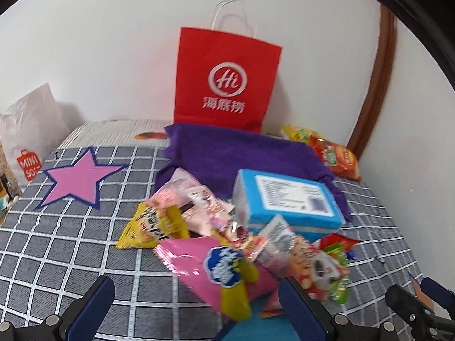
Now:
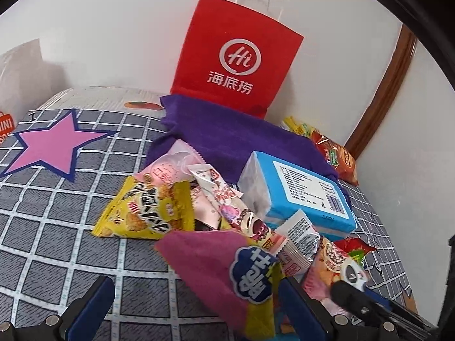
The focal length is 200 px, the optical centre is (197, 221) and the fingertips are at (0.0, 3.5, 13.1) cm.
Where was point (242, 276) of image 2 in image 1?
[213, 267]
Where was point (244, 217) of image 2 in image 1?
[229, 226]
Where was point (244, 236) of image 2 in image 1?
[219, 240]
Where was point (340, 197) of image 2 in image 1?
[326, 197]
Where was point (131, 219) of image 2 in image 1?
[143, 234]
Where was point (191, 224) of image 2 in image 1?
[187, 234]
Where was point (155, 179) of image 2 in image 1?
[161, 202]
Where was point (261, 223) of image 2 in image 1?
[243, 229]
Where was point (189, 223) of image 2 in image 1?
[185, 234]
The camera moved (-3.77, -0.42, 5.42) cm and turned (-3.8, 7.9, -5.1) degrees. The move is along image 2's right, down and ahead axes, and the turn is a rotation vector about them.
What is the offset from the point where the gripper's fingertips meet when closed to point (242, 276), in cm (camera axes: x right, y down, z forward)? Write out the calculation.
Same point in image 1: (213, 267)
Lens distortion: small
Without the rotation = (213, 267) rotated by (3.8, -7.9, 5.1) degrees = (182, 253)
Parallax in x = 182 - 242 = -60 px
Pixels from centre = 182 - 197 = -15 px
Depth = (focal length · move right - pixels from centre · move ahead) / parallax = (200 · (-3.77) - (-15) · 5.42) / (-60) = (-754 - (-81.3)) / (-60) = -672.7 / (-60) = 11.2 cm
Right of the camera ≈ 2.7 cm
Down from the camera ≈ 3.3 cm
From the fingertips = (right, down, depth) - fingertips = (2.7, 3.3, 11.2) - (0.0, 3.5, 13.1) = (2.7, -0.2, -1.9) cm
If I closed now, would that point be between the fingertips? maybe
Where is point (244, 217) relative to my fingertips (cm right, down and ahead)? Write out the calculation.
Same point in image 1: (229, 226)
Lens distortion: small
Without the rotation = (229, 226) rotated by (3.8, -7.9, 5.1) degrees = (201, 214)
Parallax in x = 201 - 244 = -43 px
Pixels from centre = 201 - 197 = 4 px
Depth = (focal length · move right - pixels from centre · move ahead) / parallax = (200 · (-3.77) - 4 · 5.42) / (-43) = (-754 - 21.68) / (-43) = -775.68 / (-43) = 18.0 cm
Right of the camera ≈ 4.4 cm
Down from the camera ≈ -0.3 cm
From the fingertips = (right, down, depth) - fingertips = (4.4, -0.3, 18.0) - (0.0, 3.5, 13.1) = (4.4, -3.8, 4.9) cm
If I closed now, would that point be between the fingertips? no
